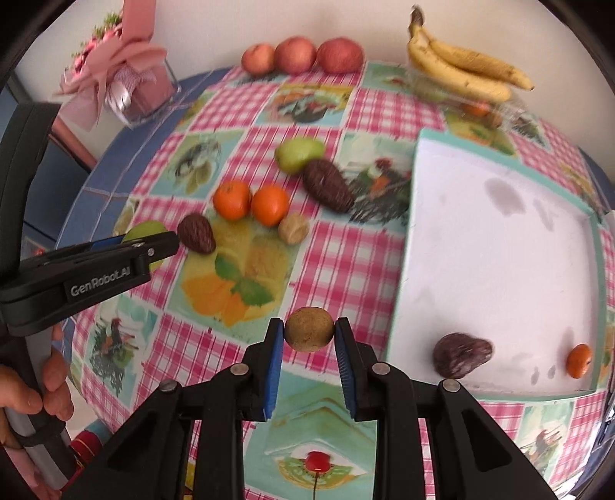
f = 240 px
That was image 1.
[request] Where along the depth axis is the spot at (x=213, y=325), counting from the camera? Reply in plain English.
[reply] In this image, the depth of the spot at (x=213, y=325) is roughly 19.0 cm.
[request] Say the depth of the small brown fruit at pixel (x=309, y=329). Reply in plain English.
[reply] The camera sees the small brown fruit at pixel (x=309, y=329) at a depth of 11.1 cm.
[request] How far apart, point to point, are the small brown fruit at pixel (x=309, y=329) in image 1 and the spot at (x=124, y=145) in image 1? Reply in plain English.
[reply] In the real scene, the small brown fruit at pixel (x=309, y=329) in image 1 and the spot at (x=124, y=145) in image 1 are separated by 54.2 cm, point to point.
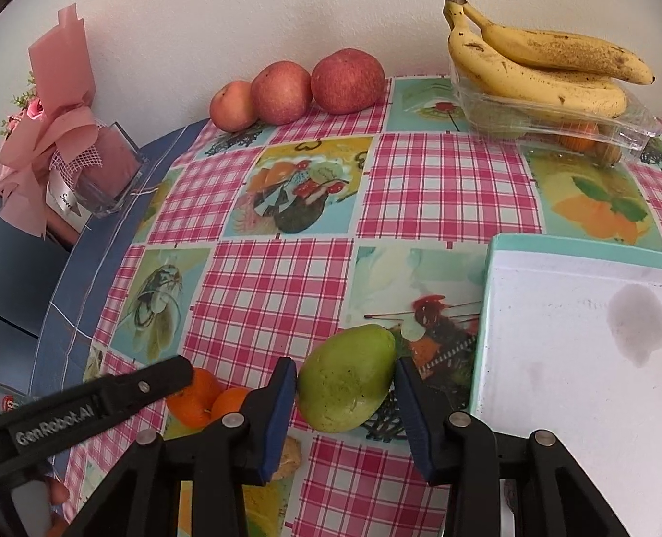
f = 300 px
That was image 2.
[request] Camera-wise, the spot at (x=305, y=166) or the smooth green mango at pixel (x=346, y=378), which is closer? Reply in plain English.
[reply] Weighing the spot at (x=305, y=166) against the smooth green mango at pixel (x=346, y=378) for camera distance, the nearer is the smooth green mango at pixel (x=346, y=378).
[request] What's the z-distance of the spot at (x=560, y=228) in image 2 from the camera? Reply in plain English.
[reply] The image puts the spot at (x=560, y=228) in image 2 at a depth of 14.5 cm.
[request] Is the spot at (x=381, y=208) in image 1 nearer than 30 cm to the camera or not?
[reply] Yes.
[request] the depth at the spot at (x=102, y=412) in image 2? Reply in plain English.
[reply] From the lens, the spot at (x=102, y=412) in image 2 is about 7.6 cm away.
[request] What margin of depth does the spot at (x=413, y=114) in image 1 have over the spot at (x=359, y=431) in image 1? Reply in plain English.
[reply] The additional distance from the camera to the spot at (x=413, y=114) in image 1, beyond the spot at (x=359, y=431) in image 1, is 9.1 cm.
